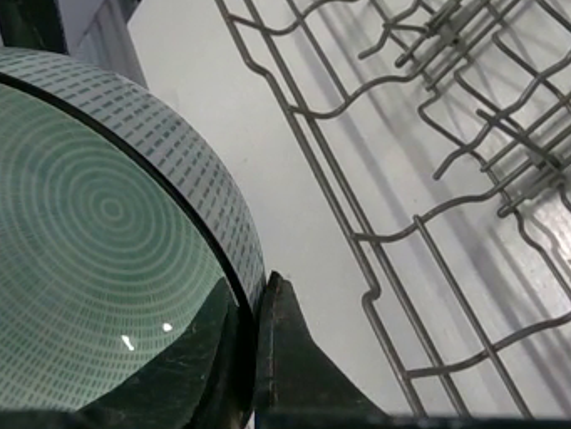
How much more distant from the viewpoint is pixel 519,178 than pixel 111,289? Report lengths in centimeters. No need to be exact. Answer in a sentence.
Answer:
Measured from the camera, pixel 519,178 sits behind pixel 111,289 by 21 centimetres.
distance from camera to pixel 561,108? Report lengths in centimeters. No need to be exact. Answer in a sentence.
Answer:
Pixel 561,108 has a depth from the camera of 37 centimetres.
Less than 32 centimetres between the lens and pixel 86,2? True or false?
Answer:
False
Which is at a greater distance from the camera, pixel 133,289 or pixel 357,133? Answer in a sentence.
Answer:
Between pixel 133,289 and pixel 357,133, the greater distance from the camera belongs to pixel 357,133.
